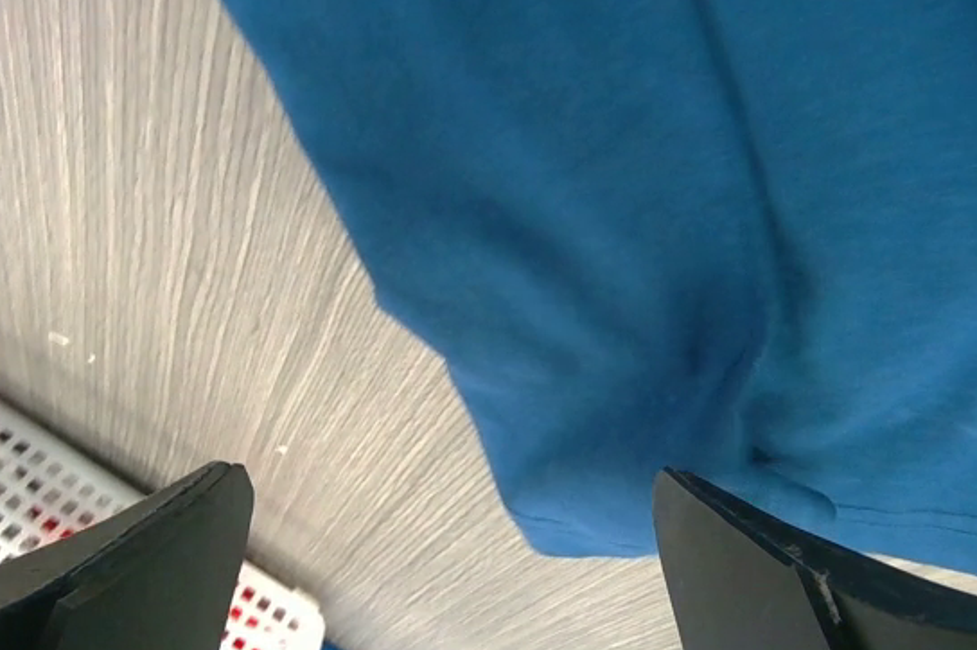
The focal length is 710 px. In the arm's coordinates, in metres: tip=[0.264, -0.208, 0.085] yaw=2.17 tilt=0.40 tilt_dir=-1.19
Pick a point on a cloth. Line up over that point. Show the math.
Cloth: pixel (699, 210)
Going straight down, the gripper lands at: (539, 310)
Gap right in the image ≈ 0.033 m
Gap up in the image ≈ 0.037 m
Image right, in the arm's axes = (cos(yaw), sin(yaw)) = (cos(2.17), sin(2.17)) = (-0.564, 0.826)
Image up, in the arm's axes = (-sin(yaw), cos(yaw)) = (-0.826, -0.564)
Move = gap right × image right + gap up × image up = 0.033 × (-0.564, 0.826) + 0.037 × (-0.826, -0.564) = (-0.049, 0.006) m
New position = tip + move = (0.264, -0.208) + (-0.049, 0.006) = (0.215, -0.202) m
Length of the move = √((-0.049)² + 0.006²) = 0.049 m
Lined up before moving (within 0.02 m)? 0.049 ≥ 0.02, so no
